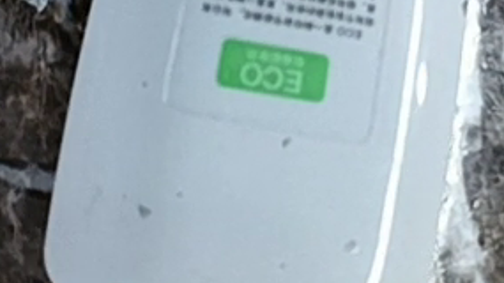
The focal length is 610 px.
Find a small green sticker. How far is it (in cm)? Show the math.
Pixel: (260, 69)
Opposite edges: (219, 61), (325, 80)
Size in the image = sqrt((325 - 219)^2 + (80 - 61)^2) = 108 px
Real size: about 1.5 cm
Distance from the camera = focal length * real size / size in the image = 610 * 1.5 / 108 = 8.5 cm
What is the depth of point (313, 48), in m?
0.09
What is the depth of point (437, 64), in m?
0.09
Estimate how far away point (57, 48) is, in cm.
9.8
